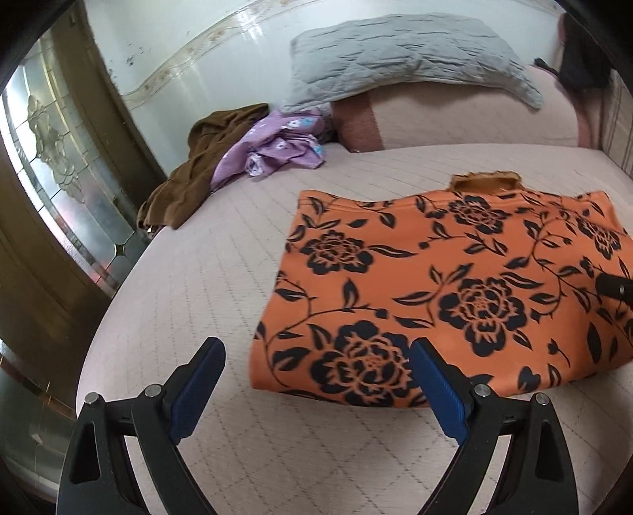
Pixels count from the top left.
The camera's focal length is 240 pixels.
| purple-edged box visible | no |
| bed visible | yes |
| the spot at pixel <305, 404> distance from lens | 0.175 metres |
